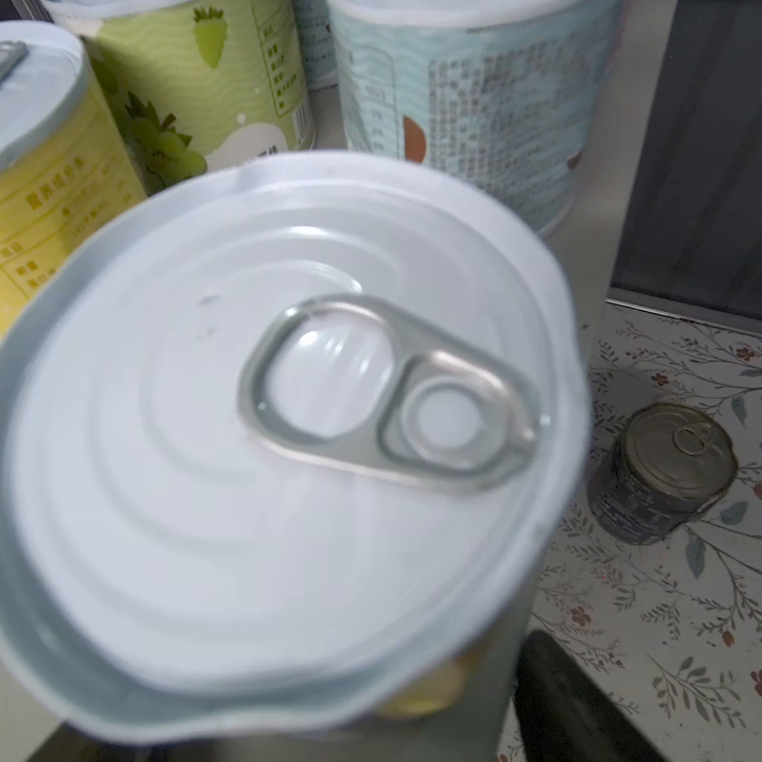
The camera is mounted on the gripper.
The gripper needs to line up with the dark can; what side-to-side move does that take? Measure in metres. Digits only. Use signs: + is right.
0.228
Along the approach axis, how far is the dark can ahead of the jaws? Measure in metres. Digits only.
0.218
